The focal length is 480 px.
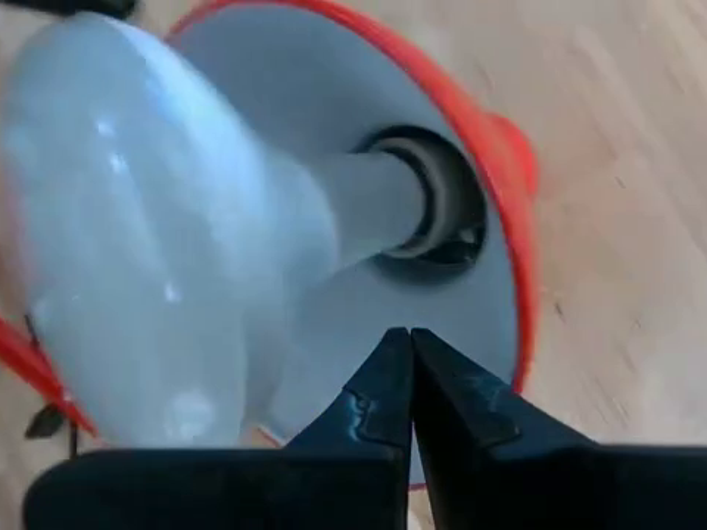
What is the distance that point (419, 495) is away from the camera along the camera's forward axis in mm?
248

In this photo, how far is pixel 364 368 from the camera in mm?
83

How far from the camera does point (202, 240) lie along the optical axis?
89 millimetres

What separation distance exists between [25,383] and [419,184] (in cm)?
39.6

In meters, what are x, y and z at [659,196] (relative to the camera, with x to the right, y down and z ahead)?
(0.123, -0.028, 0.188)

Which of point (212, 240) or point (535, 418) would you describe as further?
point (212, 240)

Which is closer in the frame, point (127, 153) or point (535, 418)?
point (535, 418)

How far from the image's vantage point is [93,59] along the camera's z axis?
3.60 inches

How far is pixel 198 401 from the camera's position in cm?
9.6

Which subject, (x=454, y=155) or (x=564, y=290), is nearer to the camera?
(x=454, y=155)

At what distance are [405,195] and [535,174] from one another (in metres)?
0.096

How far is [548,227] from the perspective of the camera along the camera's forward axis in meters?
0.207

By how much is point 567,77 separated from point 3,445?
50.3cm

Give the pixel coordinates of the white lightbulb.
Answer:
(139, 234)

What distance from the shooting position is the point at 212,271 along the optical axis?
90 millimetres

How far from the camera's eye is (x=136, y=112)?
0.089m

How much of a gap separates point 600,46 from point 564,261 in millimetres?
89

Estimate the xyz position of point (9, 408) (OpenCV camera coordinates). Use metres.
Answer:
(-0.287, 0.120, 0.403)
